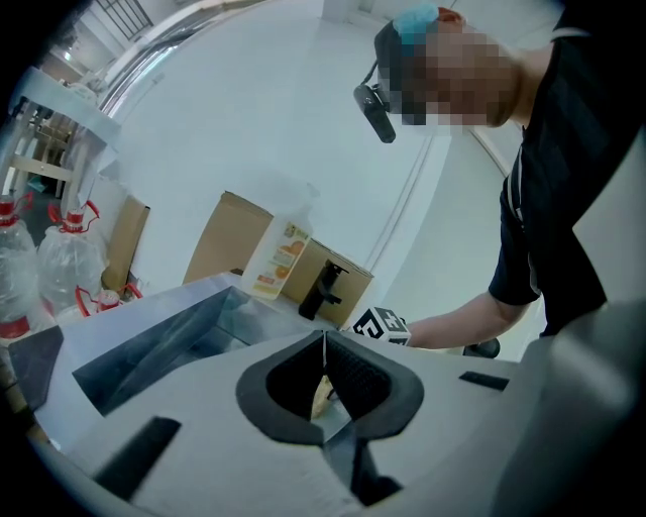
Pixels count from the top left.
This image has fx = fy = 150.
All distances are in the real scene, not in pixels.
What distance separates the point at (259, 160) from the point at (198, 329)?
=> 57.2 centimeters
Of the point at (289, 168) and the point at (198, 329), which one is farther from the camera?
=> the point at (289, 168)
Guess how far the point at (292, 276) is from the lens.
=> 49.0 centimeters
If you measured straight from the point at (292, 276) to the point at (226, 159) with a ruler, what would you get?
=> 52.6 centimeters
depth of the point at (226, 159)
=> 47.7 centimeters
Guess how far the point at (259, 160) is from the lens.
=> 49.2 centimeters
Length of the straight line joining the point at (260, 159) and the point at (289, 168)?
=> 11.8 centimeters
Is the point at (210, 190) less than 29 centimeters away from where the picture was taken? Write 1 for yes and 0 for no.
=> 0
